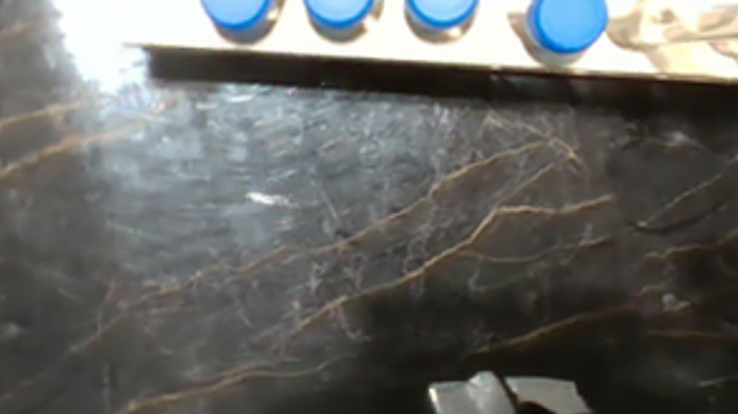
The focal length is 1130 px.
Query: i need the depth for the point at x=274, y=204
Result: Approximately 422 millimeters.
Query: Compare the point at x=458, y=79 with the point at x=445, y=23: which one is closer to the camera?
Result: I'd say the point at x=445, y=23.
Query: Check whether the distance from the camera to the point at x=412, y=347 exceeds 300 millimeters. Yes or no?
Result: yes
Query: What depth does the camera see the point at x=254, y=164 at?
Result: It's 420 millimeters away.
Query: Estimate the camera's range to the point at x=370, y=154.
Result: That's 423 millimeters.
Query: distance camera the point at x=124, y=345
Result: The depth is 422 millimeters.
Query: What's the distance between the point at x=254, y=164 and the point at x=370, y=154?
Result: It's about 43 millimeters.
